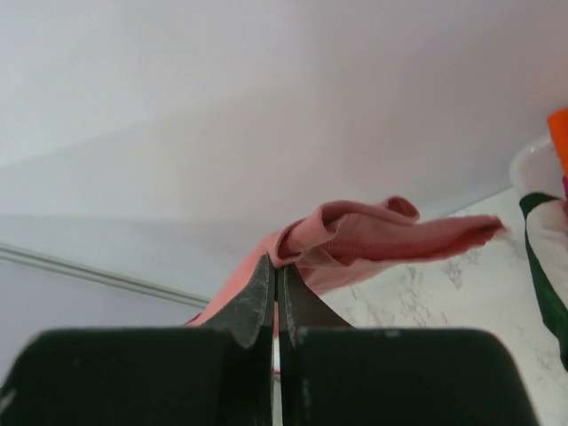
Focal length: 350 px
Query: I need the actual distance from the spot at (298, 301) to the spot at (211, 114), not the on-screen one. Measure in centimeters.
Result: Around 41.2 cm
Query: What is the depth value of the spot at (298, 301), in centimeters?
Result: Around 9.3 cm
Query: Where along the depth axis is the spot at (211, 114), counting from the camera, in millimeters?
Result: Around 461 mm
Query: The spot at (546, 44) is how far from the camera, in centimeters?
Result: Around 35.8 cm
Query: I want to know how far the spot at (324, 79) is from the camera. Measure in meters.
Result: Around 0.407 m
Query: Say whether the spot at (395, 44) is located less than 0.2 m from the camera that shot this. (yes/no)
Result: No
